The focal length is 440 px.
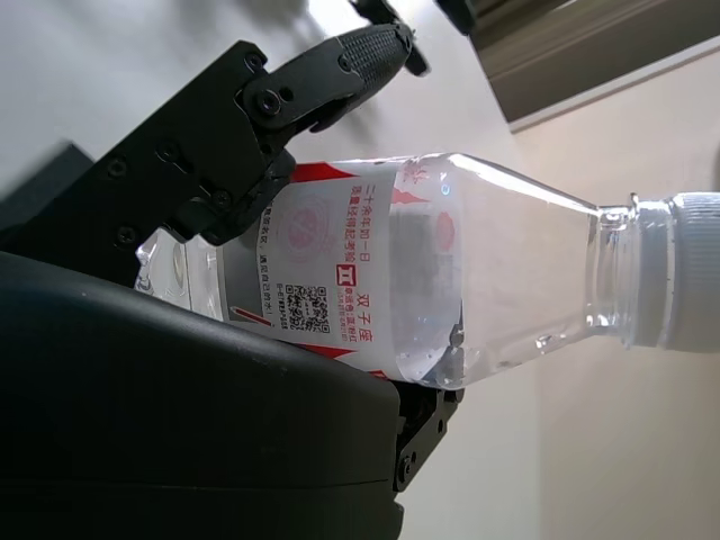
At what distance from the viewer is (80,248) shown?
66 mm

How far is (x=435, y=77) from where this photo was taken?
59.5 centimetres

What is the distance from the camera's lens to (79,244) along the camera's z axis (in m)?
0.066
